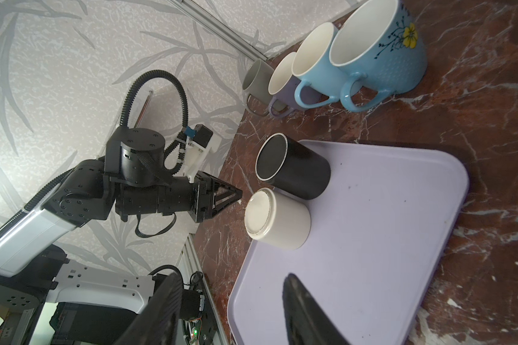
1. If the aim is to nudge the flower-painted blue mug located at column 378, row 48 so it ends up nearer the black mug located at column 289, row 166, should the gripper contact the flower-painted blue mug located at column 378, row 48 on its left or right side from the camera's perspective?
right
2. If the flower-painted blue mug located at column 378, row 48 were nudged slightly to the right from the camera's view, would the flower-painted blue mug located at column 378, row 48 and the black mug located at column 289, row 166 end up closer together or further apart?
further apart
